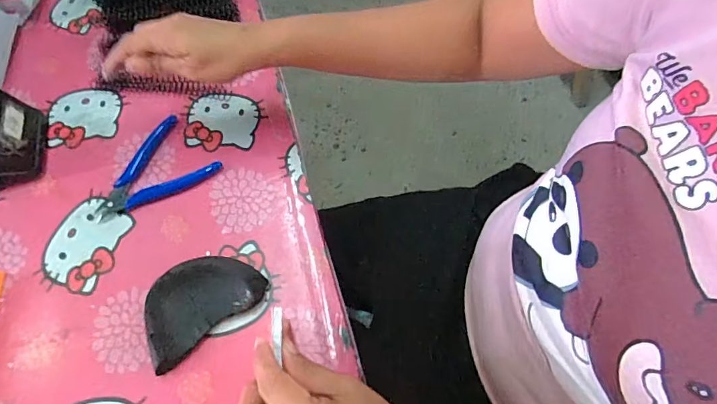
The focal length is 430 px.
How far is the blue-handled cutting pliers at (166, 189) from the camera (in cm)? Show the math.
Edge pixels: (96, 213), (221, 164)
Physical size parallel to the image plane ≈ 13.7 cm
Apparent size = √((221 - 96)² + (213 - 164)²) = 134 px
Distance from the camera = focal length · physical size / apparent size = 430 · 13.7 / 134 = 44.0 cm
